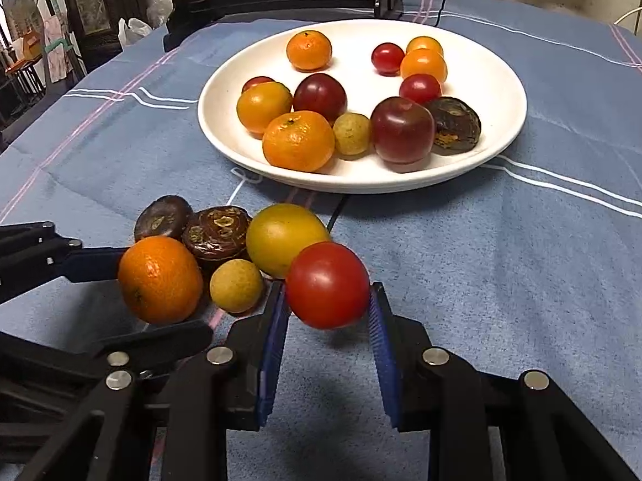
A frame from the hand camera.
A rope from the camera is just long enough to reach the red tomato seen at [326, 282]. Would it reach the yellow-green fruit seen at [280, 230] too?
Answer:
no
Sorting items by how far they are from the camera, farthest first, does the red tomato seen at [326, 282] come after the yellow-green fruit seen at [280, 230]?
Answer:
yes
